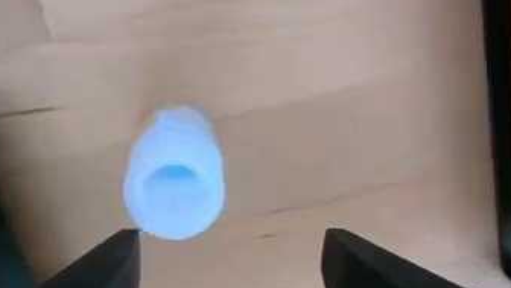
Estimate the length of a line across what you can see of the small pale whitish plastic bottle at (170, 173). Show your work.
Physical size: about 3.0 cm
Edges: (126, 173), (222, 173)
Apparent size = 222 - 126 = 96 px
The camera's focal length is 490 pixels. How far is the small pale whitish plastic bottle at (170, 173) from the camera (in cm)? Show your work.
Depth = focal length * physical size / apparent size = 490 * 3.0 / 96 = 15.3 cm
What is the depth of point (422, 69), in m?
0.201
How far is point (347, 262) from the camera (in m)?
0.089
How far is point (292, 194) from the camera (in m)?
0.218
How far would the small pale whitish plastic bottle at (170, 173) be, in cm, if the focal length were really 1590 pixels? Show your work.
Depth = focal length * physical size / apparent size = 1590 * 3.0 / 96 = 49.7 cm
